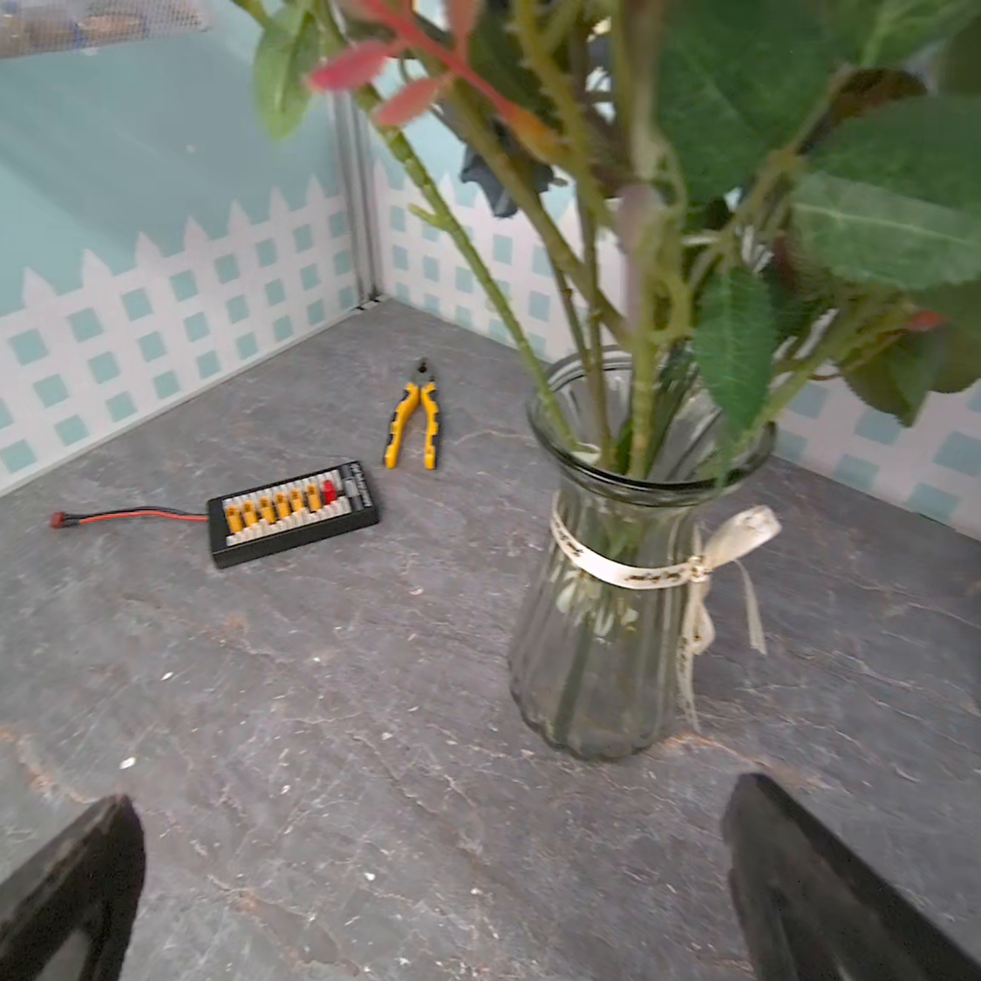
Prompt: If a cloth is pulled across the picture starting from the right edge, which gets covered first: the vase at column 596, row 641 or the ribbon at column 746, row 532?
Response: the ribbon

Prompt: Measuring how far the ribbon at column 746, row 532 is from the vase at column 596, row 641, with the tape's end hooked on the vase at column 596, row 641, which way does the tape run across the photo: left or right?
Response: right

